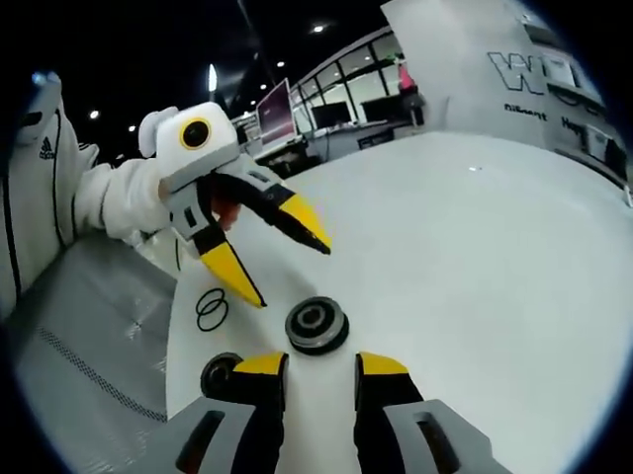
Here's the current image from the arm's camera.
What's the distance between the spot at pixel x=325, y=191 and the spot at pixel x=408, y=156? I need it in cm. about 27.4 cm
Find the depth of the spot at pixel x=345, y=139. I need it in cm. about 195.5 cm
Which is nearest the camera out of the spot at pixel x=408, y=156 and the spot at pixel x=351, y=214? the spot at pixel x=351, y=214
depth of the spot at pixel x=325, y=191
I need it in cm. about 41.2 cm
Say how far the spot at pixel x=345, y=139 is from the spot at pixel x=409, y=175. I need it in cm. about 189.8 cm
